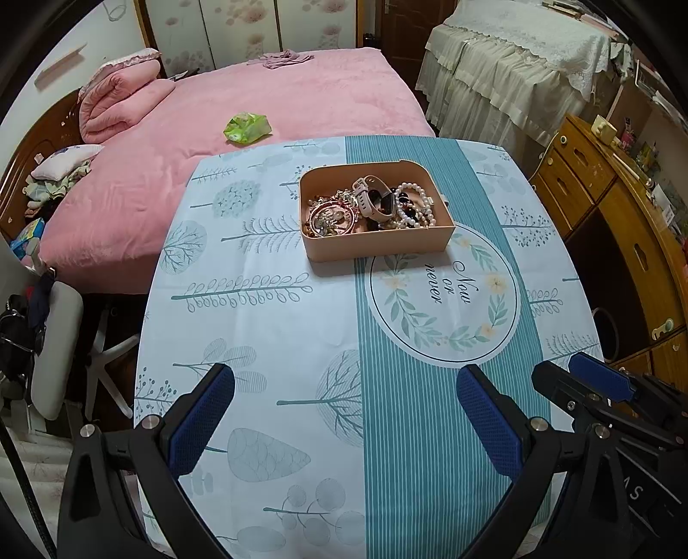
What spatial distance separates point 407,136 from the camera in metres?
0.449

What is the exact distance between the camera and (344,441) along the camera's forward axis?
229 mm

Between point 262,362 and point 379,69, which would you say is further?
point 379,69

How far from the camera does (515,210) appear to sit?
1.187 ft

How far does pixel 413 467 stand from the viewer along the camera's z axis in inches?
8.41

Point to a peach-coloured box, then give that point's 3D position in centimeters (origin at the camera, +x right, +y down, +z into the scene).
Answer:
[379, 247], at (4.3, -5.2, 30.8)

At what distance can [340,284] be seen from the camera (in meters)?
0.306

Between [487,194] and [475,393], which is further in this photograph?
[487,194]

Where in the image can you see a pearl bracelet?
(415, 207)

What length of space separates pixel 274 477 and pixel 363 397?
0.409 ft

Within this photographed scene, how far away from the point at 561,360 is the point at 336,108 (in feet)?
3.035

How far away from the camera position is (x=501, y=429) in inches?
2.72

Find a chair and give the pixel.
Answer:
(56,344)

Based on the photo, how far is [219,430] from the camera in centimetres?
23.1

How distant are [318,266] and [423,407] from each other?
7.85 inches

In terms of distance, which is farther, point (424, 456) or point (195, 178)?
point (195, 178)

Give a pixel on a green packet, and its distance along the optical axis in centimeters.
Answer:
[247,127], 62.0 centimeters

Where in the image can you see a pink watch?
[372,196]

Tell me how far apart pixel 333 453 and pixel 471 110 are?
1599mm

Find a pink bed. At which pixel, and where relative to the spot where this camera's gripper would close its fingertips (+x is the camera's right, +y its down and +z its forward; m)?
(267, 103), offset (-0.293, -0.767, 0.679)

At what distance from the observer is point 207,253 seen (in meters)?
0.334

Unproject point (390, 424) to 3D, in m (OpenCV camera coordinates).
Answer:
(0.047, 0.130, 0.236)

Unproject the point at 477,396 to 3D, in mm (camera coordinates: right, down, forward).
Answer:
(54, 42, 90)
